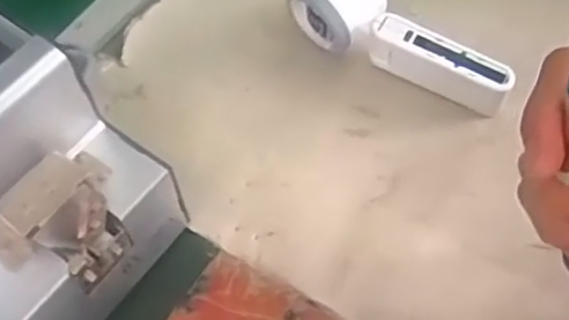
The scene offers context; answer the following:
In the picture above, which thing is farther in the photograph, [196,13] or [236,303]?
[196,13]

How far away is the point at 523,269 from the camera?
432 mm

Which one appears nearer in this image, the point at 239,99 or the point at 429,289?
the point at 429,289

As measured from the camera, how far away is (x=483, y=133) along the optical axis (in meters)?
0.48

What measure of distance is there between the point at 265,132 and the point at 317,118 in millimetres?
39

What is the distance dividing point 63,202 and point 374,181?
20.5 cm

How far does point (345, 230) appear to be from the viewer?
1.479ft

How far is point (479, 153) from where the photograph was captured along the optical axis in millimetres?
471

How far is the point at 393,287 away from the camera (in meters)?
0.43

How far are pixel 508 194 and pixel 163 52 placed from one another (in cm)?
26.8

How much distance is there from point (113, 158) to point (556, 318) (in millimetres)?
272

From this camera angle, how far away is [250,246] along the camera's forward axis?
17.71 inches

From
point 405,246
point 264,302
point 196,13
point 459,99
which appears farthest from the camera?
point 196,13

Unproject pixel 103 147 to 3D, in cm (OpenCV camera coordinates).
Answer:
(-10.3, -0.8, 39.8)

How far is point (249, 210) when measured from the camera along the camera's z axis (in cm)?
46.4

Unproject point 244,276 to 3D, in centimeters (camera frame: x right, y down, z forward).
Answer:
(-2.2, 6.5, 39.8)

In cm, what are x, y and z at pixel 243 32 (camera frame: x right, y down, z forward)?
(-3.2, -9.9, 53.7)

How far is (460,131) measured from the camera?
1.571 ft

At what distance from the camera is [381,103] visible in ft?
1.62

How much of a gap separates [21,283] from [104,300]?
60 millimetres

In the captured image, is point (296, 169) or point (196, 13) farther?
point (196, 13)

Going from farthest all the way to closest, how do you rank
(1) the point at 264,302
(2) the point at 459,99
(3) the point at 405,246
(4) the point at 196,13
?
(4) the point at 196,13, (2) the point at 459,99, (3) the point at 405,246, (1) the point at 264,302

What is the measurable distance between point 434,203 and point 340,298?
87 millimetres
